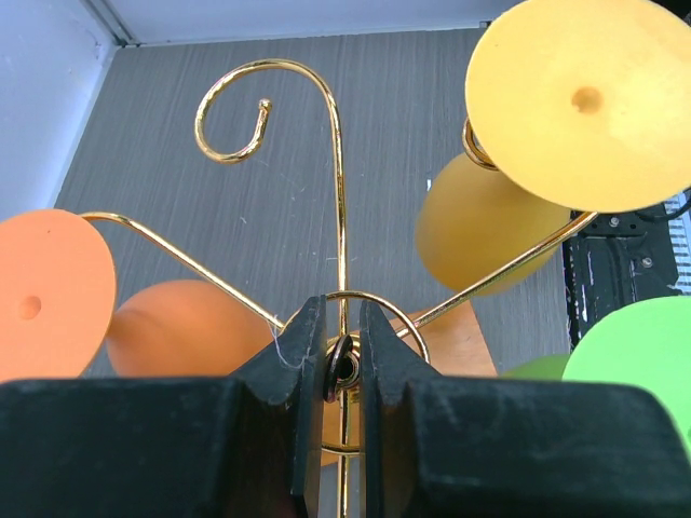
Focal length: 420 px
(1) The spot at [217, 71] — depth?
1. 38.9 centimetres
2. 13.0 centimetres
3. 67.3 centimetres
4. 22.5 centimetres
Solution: 3.
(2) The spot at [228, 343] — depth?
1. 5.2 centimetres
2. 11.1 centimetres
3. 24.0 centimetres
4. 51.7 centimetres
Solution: 3.
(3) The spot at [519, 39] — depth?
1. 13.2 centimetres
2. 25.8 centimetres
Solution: 1.
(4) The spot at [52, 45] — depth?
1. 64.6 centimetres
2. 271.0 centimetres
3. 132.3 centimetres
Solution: 1.
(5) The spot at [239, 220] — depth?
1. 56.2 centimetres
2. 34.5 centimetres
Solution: 1.
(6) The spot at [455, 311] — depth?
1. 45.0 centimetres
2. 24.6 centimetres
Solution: 1.
